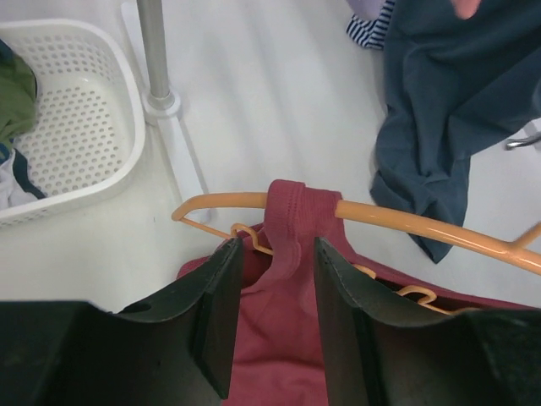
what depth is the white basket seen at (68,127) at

44.9 cm

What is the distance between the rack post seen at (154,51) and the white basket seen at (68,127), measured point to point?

17.9 cm

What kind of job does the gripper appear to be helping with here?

Handling clothes and hangers

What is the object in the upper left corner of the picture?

A white plastic basket holding fabric

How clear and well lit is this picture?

It is evenly lit and mostly clear, though a little soft and grainy.

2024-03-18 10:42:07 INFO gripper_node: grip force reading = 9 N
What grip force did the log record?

9 N

